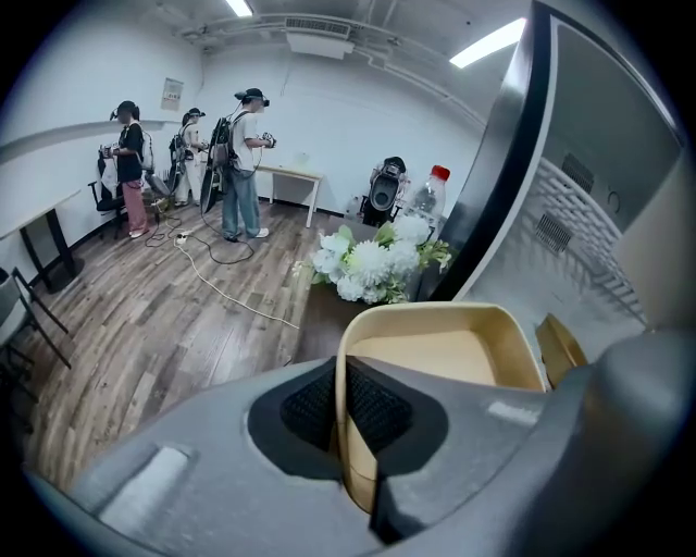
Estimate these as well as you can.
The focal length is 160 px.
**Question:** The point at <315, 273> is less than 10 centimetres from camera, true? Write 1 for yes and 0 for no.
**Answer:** 0

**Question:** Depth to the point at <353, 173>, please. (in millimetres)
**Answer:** Approx. 2592 millimetres

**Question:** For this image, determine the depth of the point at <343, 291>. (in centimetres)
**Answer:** Approx. 23.4 centimetres

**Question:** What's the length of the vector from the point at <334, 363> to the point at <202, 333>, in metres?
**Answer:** Approx. 1.124 metres

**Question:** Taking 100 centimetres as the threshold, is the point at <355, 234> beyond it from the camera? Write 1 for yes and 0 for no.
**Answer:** 0

